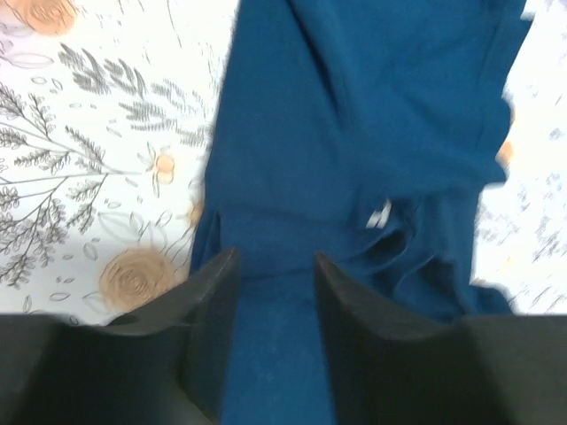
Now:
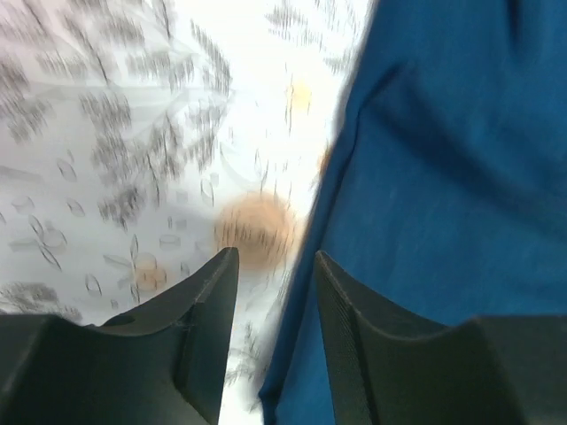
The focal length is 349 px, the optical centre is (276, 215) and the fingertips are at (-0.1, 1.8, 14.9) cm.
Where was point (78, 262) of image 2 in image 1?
out of view
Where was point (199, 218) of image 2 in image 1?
[84, 271]
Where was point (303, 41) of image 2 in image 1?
[161, 127]
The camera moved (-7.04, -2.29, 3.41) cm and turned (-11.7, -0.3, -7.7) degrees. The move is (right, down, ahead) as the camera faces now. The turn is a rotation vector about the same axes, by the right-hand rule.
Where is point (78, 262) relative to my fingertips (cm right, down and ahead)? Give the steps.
Same point in image 1: out of view, so can't triangulate
Estimated depth ≈ 14.4 cm
Right of the camera = (x - centre x) · depth / focal length = (78 - 276) · 14.4 / 349 = -8.2 cm
Down from the camera = (y - centre y) · depth / focal length = (262 - 215) · 14.4 / 349 = 1.9 cm
From the fingertips = (right, down, depth) - fingertips = (-8.2, 1.9, 14.4) - (-0.1, 1.8, 14.9) = (-8.1, 0.1, -0.5) cm
Between the fingers? no
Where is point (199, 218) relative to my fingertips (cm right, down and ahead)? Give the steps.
Same point in image 1: (84, 271)
Lens distortion: small
Corrected for the turn = (84, 271) rotated by (11.7, 0.3, 7.7) degrees = (86, 174)
Parallax in x = 86 - 199 = -113 px
Pixels from centre = 86 - 276 = -190 px
Depth = (focal length · move right - pixels from centre · move ahead) / parallax = (349 · (-7.04) - (-190) · 3.41) / (-113) = (-2456.96 - (-647.9)) / (-113) = -1809.06 / (-113) = 16.0 cm
Right of the camera = (x - centre x) · depth / focal length = (199 - 276) · 16.0 / 349 = -3.5 cm
Down from the camera = (y - centre y) · depth / focal length = (218 - 215) · 16.0 / 349 = 0.1 cm
From the fingertips = (right, down, depth) - fingertips = (-3.5, 0.1, 16.0) - (-0.1, 1.8, 14.9) = (-3.4, -1.7, 1.1) cm
Between the fingers? no
